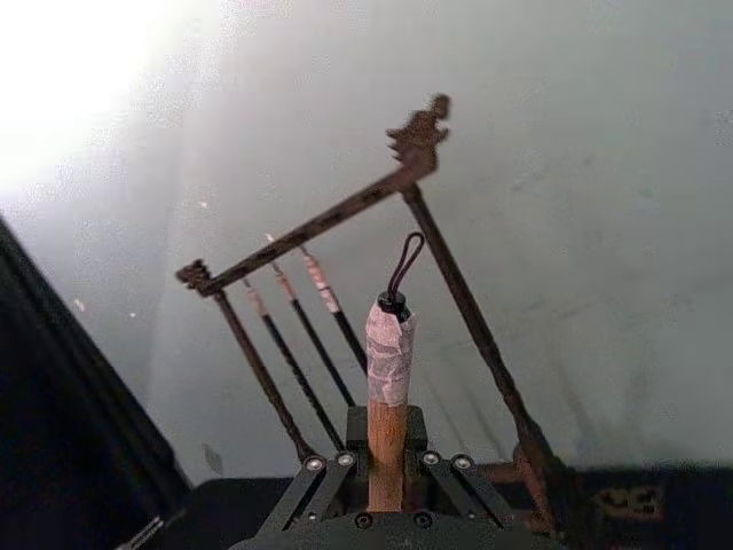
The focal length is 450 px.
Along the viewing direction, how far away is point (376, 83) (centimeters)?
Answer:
I'd say 41.3 cm.
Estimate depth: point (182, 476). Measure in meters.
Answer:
It's 1.029 m away.
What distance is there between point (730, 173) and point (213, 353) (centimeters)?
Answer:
~69.8 cm
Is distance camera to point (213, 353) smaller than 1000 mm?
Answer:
Yes.
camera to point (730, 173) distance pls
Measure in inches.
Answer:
I'd estimate 12.0 in.
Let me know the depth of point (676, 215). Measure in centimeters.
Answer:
Close to 33.0 cm.
